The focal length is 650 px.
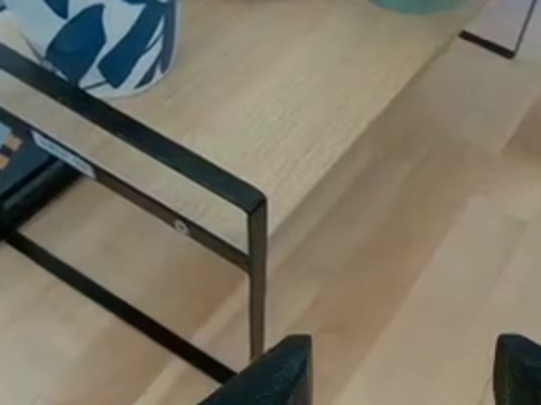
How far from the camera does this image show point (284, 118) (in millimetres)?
316

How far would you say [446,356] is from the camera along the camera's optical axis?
0.40m

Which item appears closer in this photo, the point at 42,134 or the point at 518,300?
the point at 42,134

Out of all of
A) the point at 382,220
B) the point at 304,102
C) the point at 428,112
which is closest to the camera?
the point at 304,102

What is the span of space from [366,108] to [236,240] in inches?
4.13

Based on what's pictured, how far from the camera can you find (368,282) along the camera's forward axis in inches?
17.04

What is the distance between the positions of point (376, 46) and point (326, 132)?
7.5 cm

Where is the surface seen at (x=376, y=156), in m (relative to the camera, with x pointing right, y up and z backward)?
(0.084, 0.036, -0.508)

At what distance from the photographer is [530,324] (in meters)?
0.41

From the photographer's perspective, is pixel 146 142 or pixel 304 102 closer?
pixel 146 142

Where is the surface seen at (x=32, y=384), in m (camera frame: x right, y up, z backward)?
(-0.137, -0.106, -0.385)

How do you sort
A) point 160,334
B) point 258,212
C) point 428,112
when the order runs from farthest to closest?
point 428,112 > point 160,334 > point 258,212

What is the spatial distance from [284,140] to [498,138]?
285 millimetres

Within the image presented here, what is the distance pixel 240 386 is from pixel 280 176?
0.21m

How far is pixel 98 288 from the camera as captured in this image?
425 mm

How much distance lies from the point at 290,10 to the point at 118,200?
18.8 cm

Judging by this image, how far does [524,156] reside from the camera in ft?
1.68

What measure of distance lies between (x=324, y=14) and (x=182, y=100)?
0.343ft

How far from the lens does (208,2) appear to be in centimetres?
37.3

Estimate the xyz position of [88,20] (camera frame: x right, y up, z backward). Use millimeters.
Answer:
(-73, 74, -279)

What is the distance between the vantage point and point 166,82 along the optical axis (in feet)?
1.08

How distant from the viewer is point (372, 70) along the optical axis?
342 mm

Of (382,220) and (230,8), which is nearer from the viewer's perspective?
(230,8)
